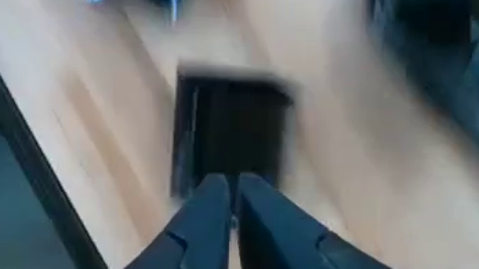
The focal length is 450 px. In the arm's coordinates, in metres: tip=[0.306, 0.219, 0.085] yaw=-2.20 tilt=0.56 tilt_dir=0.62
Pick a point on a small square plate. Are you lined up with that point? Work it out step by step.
Small square plate: at (229, 126)
Spot straight below the gripper: (329, 124)
Error right in the picture ~ -0.040 m
Error up in the picture ~ -0.003 m
Picture right, in the arm's axes = (cos(yaw), sin(yaw)) = (cos(-2.20), sin(-2.20)) = (-0.589, -0.808)
Picture up, in the arm's axes = (-sin(yaw), cos(yaw)) = (0.808, -0.589)
Move = error right * picture right + error up * picture up = -0.040 * (-0.589, -0.808) + (-0.003) * (0.808, -0.589) = (0.021, 0.034) m
New position = tip + move = (0.306, 0.219) + (0.021, 0.034) = (0.327, 0.253) m
Length of the move = sqrt(0.021**2 + 0.034**2) = 0.040 m
Lined up (within 0.02 m)? 0.040 >= 0.02, so no
